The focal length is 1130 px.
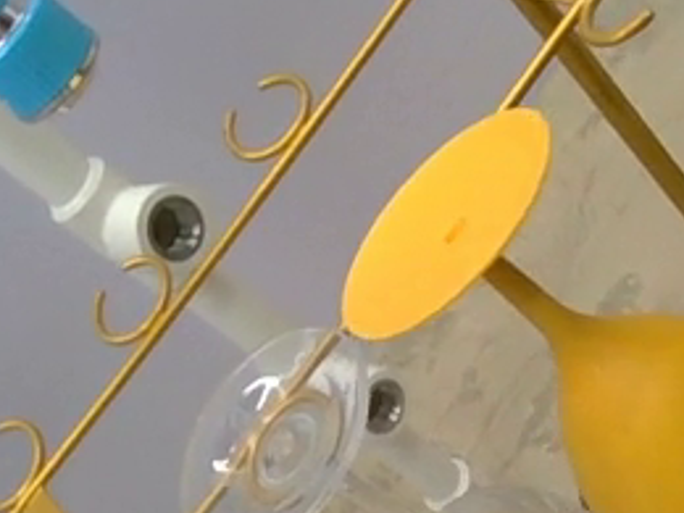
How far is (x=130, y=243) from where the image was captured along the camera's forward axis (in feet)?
1.574

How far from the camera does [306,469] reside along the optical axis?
0.296 meters

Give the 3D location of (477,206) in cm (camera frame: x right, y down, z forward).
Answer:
(3.6, -1.3, 30.1)

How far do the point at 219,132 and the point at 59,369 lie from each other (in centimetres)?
18.4

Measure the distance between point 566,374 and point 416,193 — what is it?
73 millimetres

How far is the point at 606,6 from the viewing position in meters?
0.880

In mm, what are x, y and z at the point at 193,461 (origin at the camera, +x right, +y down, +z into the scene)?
(-42, 59, 320)

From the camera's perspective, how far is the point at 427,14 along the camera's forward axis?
32.20 inches

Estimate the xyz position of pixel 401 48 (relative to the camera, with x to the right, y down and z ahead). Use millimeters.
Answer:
(42, -142, 811)

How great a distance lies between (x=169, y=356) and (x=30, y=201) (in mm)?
140

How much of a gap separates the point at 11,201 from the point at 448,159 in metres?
0.435

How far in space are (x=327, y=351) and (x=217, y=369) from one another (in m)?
0.480

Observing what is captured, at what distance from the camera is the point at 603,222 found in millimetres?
753

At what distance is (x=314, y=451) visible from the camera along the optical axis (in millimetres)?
297

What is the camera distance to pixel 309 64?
777 millimetres

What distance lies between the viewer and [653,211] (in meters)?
0.730

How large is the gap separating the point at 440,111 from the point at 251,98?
0.152 m

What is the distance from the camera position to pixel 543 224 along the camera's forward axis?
790mm
